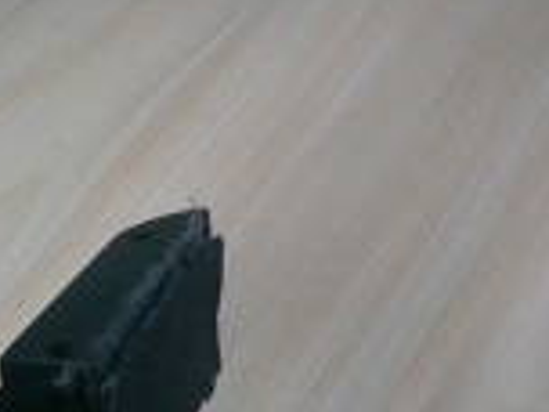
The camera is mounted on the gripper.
how much further is the spot at pixel (9, 128) than the spot at pixel (438, 377) from the cam
[centimeters] 6.0 centimetres.
How far from the camera would you say the spot at pixel (171, 355) is (centimeters)? 8.5 centimetres.
Say the depth of the spot at pixel (124, 52). [centimeters] 22.2 centimetres.
